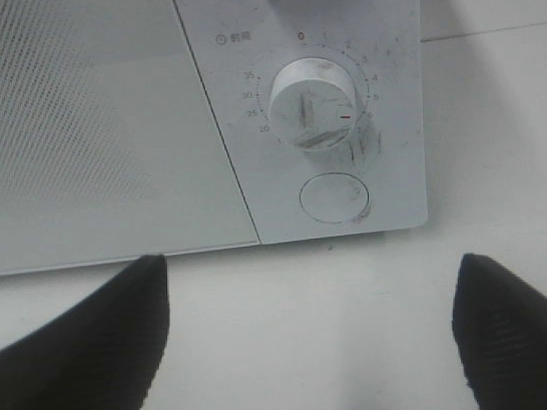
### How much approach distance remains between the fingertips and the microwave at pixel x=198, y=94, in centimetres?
roughly 11.6 cm

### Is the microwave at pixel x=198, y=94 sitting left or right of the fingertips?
left

